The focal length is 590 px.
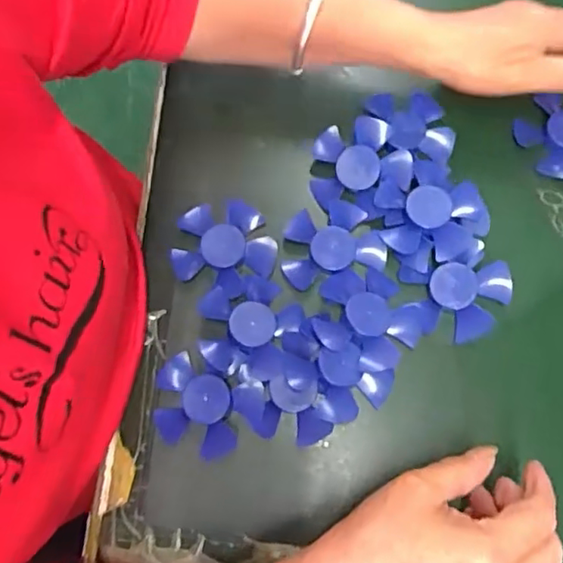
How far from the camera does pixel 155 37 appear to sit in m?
0.380

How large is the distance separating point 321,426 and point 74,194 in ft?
0.669

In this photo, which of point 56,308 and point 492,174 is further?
point 492,174

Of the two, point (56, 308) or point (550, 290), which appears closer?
point (56, 308)

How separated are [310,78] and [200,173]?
12.0 cm

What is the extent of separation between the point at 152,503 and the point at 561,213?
34.3cm

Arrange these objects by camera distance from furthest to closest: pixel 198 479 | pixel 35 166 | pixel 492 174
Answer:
pixel 492 174 → pixel 198 479 → pixel 35 166

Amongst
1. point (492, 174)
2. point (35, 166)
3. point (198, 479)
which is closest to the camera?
point (35, 166)

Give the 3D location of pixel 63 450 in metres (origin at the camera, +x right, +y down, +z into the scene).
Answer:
(-0.120, 0.093, 0.324)

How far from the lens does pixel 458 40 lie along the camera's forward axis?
36.9cm

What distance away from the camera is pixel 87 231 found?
1.004ft

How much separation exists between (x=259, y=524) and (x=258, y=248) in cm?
18.0

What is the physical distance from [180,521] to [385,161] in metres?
0.276

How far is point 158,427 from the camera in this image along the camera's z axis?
1.256ft

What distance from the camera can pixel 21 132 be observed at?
0.849 ft

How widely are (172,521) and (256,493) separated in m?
0.055

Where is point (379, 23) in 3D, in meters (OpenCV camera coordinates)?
(0.063, -0.166, 0.375)

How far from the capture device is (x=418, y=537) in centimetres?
27.8

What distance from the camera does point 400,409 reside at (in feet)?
1.286

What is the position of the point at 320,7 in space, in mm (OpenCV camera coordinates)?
(25, -175, 372)

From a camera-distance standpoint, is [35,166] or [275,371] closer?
[35,166]

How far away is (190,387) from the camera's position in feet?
1.237

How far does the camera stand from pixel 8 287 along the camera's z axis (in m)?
0.266
